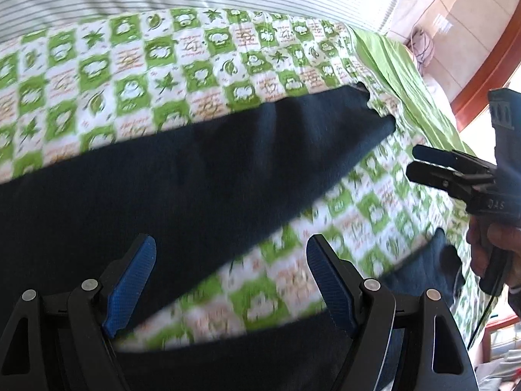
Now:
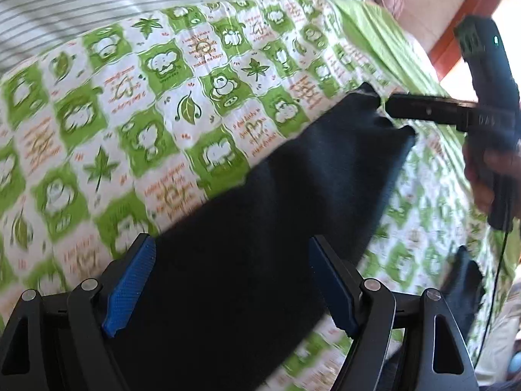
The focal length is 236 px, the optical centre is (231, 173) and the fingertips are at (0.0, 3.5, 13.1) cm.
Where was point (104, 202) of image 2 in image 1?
[162, 101]
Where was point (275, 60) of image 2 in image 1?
[293, 55]
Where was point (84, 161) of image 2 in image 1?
[156, 77]
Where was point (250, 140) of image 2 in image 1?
[265, 92]
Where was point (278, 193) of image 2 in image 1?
[277, 120]
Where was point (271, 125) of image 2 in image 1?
[281, 88]
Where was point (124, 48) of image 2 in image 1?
[196, 24]
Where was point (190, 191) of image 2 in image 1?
[220, 107]
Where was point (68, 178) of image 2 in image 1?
[143, 82]
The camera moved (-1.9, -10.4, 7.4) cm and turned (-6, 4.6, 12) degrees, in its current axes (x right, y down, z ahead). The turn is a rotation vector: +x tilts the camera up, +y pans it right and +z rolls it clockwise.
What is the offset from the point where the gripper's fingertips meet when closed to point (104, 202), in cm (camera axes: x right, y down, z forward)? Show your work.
In image 1: (162, 101)
Lens distortion: too large to triangulate
Depth: about 14.9 cm
Right of the camera: about -9.0 cm
Down from the camera: about 2.1 cm
From the fingertips = (right, down, depth) - fingertips = (-9.0, 2.1, 14.9) - (0.0, 3.5, 13.1) = (-9.0, -1.4, 1.8) cm
Is that point where the fingertips would close? no
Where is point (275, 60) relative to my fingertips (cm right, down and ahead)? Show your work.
In image 1: (293, 55)
Lens distortion: too large to triangulate
Depth: about 22.6 cm
Right of the camera: about 4.7 cm
Down from the camera: about -11.9 cm
From the fingertips = (right, down, depth) - fingertips = (4.7, -11.9, 22.6) - (0.0, 3.5, 13.1) = (4.7, -15.4, 9.5) cm
Is that point where the fingertips would close? no
